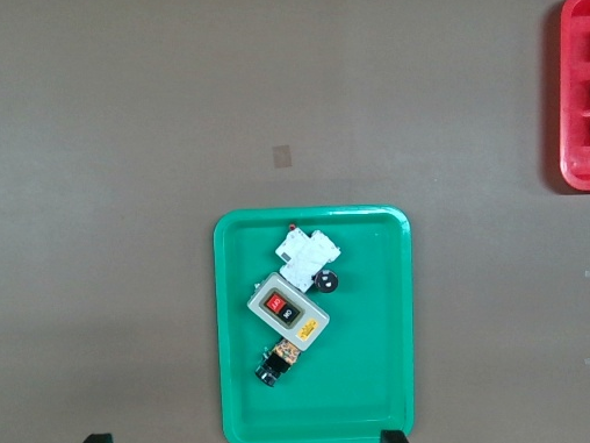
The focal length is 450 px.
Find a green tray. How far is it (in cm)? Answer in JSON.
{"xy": [347, 390], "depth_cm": 64.1}
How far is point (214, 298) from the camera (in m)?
0.630
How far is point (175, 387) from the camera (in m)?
0.640
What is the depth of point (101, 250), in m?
0.623
